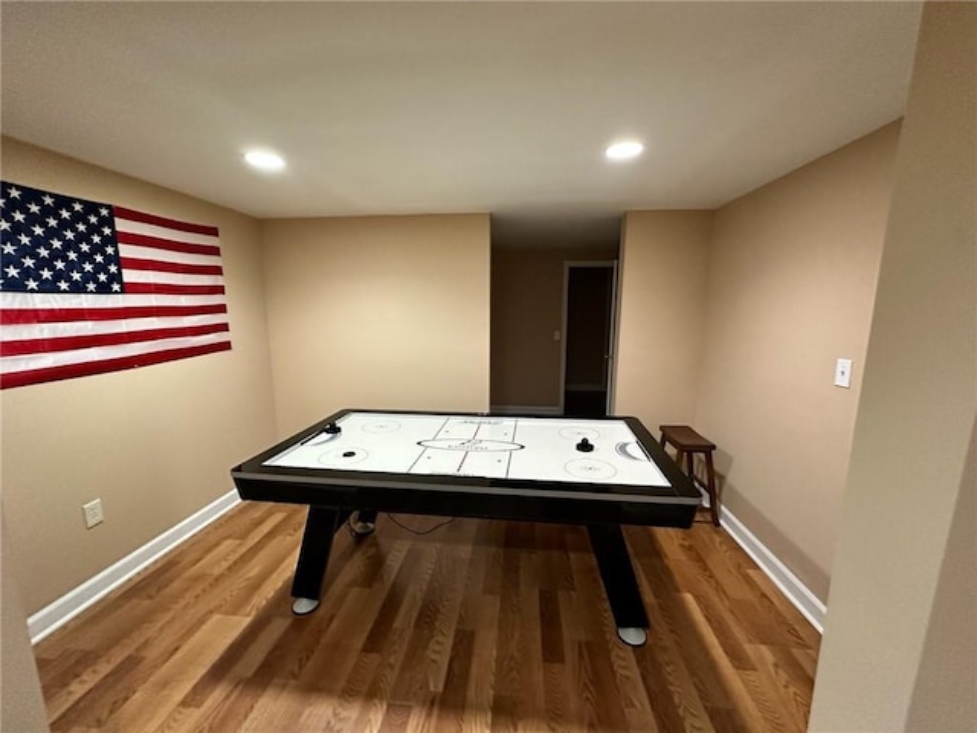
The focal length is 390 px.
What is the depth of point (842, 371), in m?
1.717
